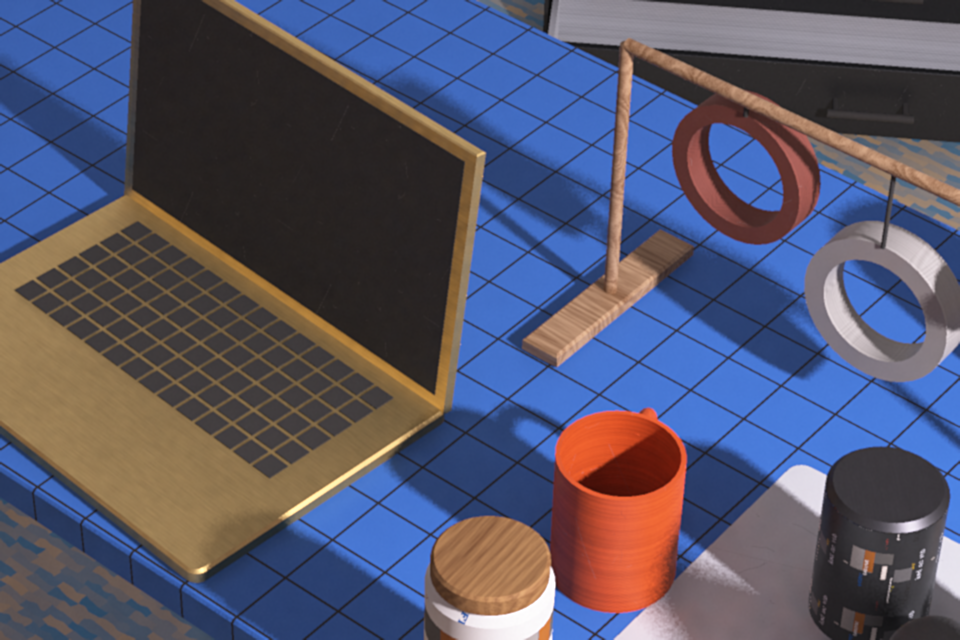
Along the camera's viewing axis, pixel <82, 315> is one hundred eighty-six centimetres out.
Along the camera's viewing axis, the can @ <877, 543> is one hundred fifty-nine centimetres out.
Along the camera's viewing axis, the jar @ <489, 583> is one hundred fifty-one centimetres out.
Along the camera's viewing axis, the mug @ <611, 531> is one hundred sixty-three centimetres out.
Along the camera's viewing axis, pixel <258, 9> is two hundred seventeen centimetres out.
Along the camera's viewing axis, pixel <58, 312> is one hundred eighty-six centimetres out.
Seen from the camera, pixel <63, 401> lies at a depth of one hundred seventy-nine centimetres.
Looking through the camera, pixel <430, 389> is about one hundred eighty centimetres away.
